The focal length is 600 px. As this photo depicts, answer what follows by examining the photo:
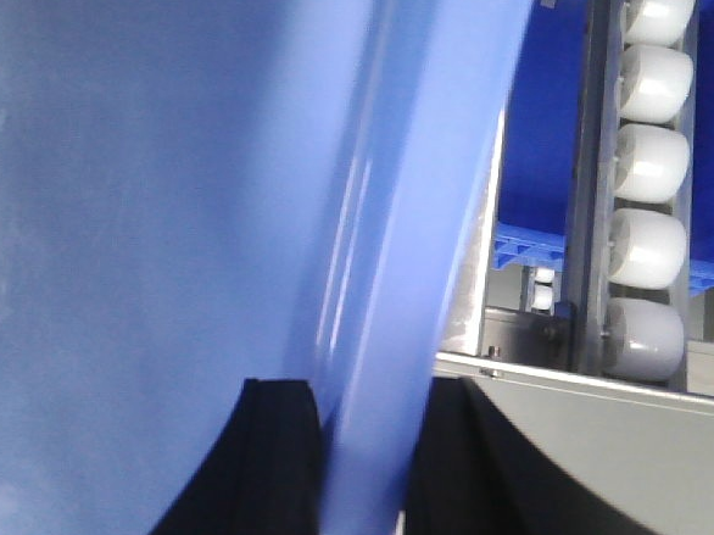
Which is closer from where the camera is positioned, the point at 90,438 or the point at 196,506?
the point at 196,506

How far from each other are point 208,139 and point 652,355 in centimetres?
18.4

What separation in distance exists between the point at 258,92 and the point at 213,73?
0.017 meters

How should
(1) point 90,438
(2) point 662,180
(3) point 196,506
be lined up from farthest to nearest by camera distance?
(2) point 662,180, (1) point 90,438, (3) point 196,506

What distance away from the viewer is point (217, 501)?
7.5cm

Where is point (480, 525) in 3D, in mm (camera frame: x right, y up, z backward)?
(15, -32, -76)

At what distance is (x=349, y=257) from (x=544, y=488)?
0.100 meters

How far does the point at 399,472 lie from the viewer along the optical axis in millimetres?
94

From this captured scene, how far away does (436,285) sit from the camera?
0.094m

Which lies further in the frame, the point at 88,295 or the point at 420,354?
the point at 88,295

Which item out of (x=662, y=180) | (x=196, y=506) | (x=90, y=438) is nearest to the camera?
(x=196, y=506)

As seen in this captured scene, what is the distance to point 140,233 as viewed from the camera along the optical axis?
20.1 centimetres

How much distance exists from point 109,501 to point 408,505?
0.450 ft

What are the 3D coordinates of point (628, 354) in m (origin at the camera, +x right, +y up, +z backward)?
(0.104, -0.033, -0.235)

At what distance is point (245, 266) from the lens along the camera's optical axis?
0.205 meters

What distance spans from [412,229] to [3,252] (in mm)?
163

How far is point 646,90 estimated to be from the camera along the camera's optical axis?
246 mm

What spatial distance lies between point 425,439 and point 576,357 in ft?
0.576

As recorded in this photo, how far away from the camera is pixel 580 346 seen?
0.247 m

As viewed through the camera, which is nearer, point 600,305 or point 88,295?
point 88,295

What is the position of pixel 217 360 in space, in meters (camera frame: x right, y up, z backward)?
(-0.045, -0.030, -0.197)

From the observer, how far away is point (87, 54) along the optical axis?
20.6 cm

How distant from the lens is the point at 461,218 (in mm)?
92
